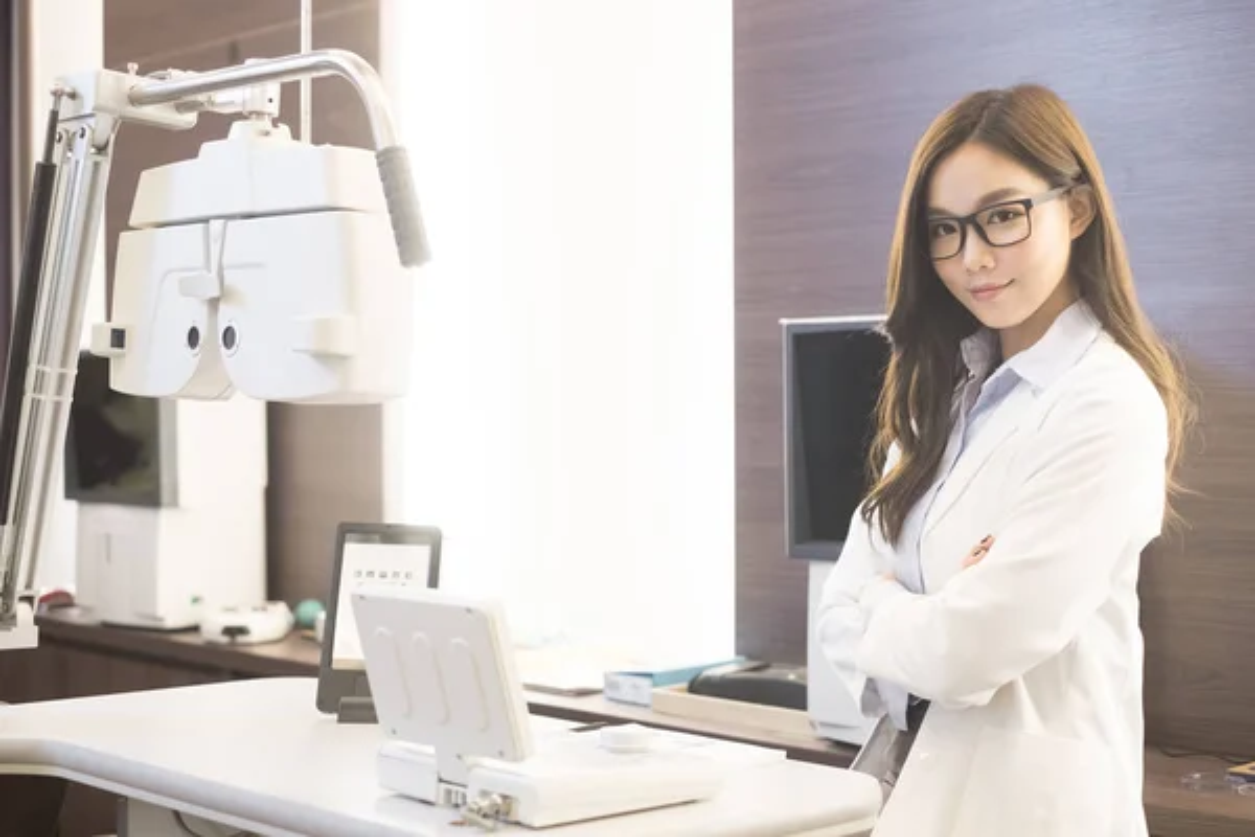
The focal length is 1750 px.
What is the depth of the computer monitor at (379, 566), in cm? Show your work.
Edges: (387, 522), (359, 723)
Actual size ≈ 27.8 cm
Size in the image = sqrt((387 - 359)^2 + (723 - 522)^2) = 203 px
Depth = focal length * actual size / size in the image = 1750 * 27.8 / 203 = 239.7 cm
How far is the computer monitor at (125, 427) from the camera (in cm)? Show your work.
Edges: (102, 357), (102, 504)
Actual size ≈ 35.0 cm
Size in the image = 504 - 357 = 147 px
Depth = focal length * actual size / size in the image = 1750 * 35.0 / 147 = 416.7 cm
